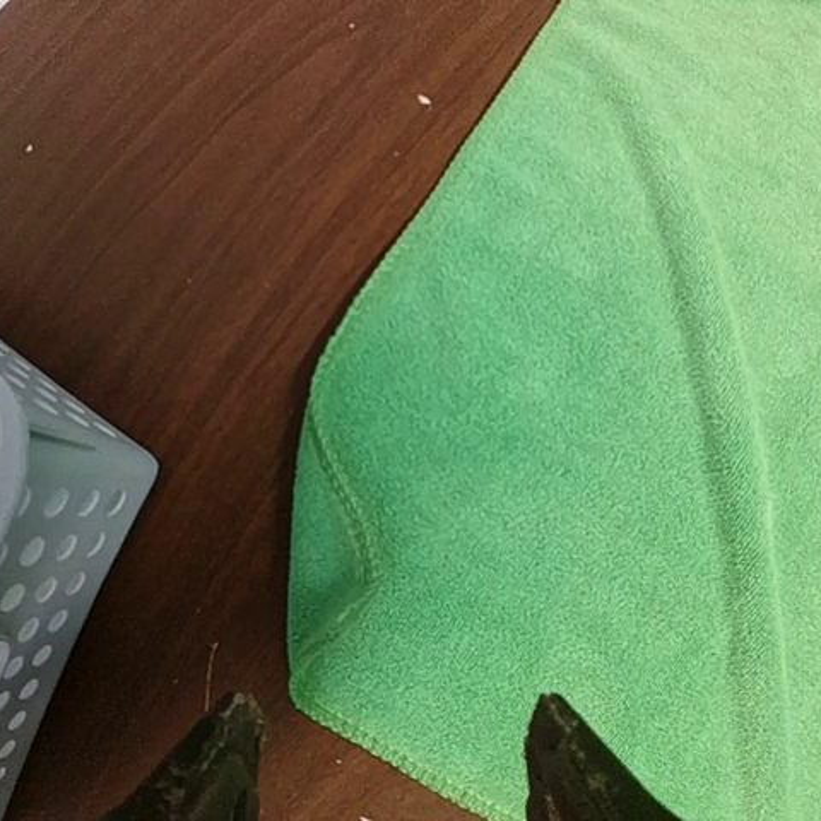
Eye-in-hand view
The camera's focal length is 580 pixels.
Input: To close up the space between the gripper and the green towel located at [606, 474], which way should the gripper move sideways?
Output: right
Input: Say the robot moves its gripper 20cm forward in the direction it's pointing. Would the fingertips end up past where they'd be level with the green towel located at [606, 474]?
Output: yep
